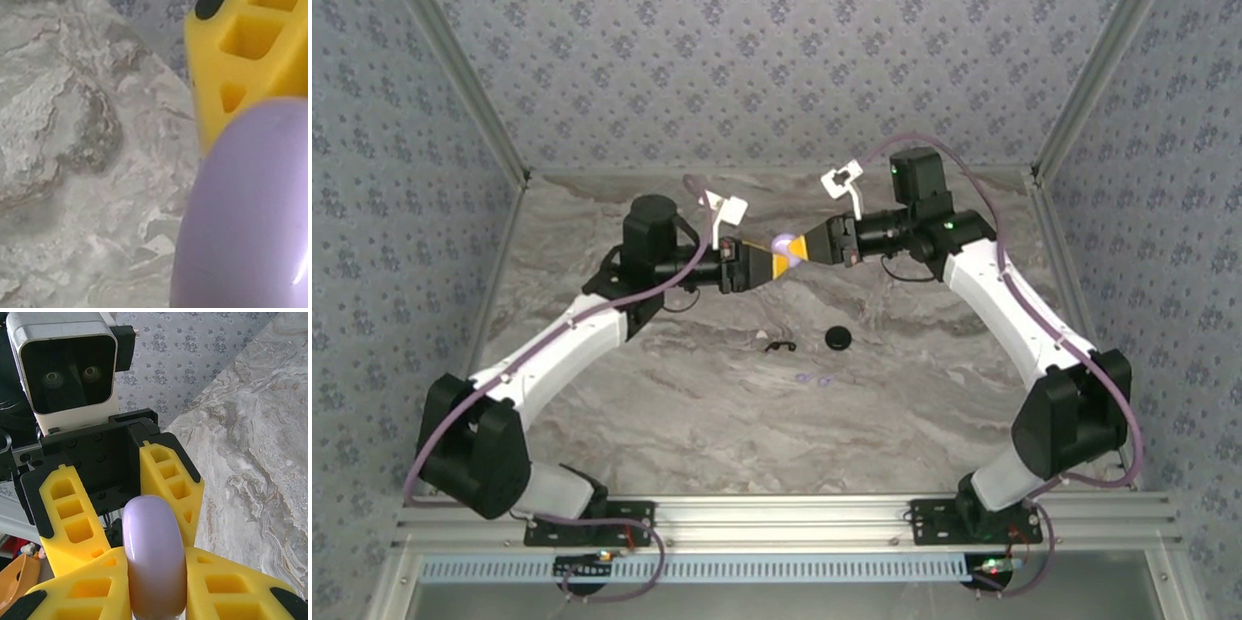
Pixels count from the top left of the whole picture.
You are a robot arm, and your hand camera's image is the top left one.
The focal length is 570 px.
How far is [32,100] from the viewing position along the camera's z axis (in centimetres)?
51.3

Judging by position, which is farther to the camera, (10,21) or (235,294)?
(10,21)

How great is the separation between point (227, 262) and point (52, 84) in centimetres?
48.7

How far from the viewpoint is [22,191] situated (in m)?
0.452

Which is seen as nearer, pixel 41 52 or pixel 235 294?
pixel 235 294

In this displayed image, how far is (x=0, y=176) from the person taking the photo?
17.63 inches

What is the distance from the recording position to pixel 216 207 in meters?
0.076

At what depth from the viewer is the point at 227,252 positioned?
7.4 cm

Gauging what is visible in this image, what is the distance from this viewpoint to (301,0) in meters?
0.106

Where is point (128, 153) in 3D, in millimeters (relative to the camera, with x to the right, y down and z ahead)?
(-23, -1, 556)

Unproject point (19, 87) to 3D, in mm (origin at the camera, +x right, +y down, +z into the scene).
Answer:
(-116, -59, 513)

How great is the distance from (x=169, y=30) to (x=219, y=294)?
2.310ft

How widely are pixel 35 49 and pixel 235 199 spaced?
1.654 feet

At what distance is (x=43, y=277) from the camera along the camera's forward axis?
422 millimetres

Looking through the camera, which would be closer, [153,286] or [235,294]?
[235,294]

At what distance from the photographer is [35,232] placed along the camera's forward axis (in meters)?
0.439

